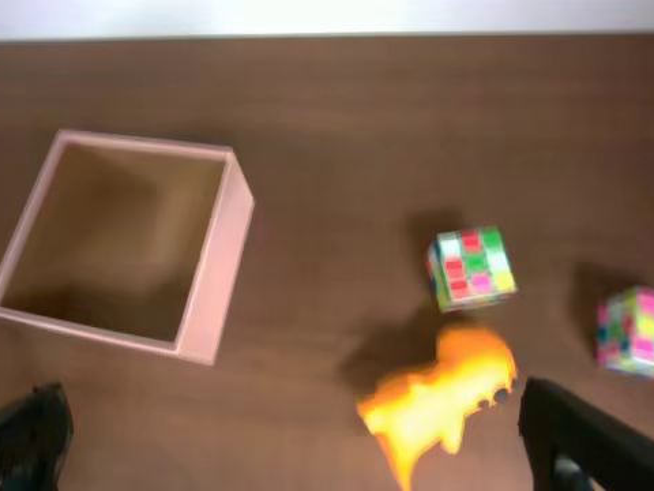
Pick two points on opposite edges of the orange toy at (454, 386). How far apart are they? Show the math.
Real size ≈ 14.1 cm
Endpoints: (383, 448), (505, 343)
Size in pixels = √((505 − 383)² + (448 − 343)²) = 161 px
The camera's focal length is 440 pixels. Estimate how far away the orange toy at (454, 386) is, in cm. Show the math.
Depth = focal length × real size / size in pixels = 440 × 14.1 / 161 = 38.5 cm
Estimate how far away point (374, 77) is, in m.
0.547
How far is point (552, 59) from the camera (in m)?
0.524
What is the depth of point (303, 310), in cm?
45.6
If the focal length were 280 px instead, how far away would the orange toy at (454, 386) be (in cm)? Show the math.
Depth = focal length × real size / size in pixels = 280 × 14.1 / 161 = 24.5 cm
